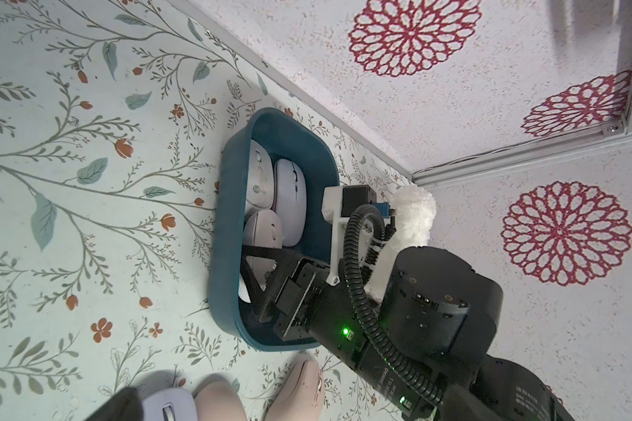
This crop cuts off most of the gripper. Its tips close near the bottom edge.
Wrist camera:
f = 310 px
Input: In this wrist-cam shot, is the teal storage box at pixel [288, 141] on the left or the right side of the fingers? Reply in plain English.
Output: Looks like left.
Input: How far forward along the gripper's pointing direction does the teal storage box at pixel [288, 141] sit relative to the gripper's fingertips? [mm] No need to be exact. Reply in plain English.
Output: 349 millimetres more.
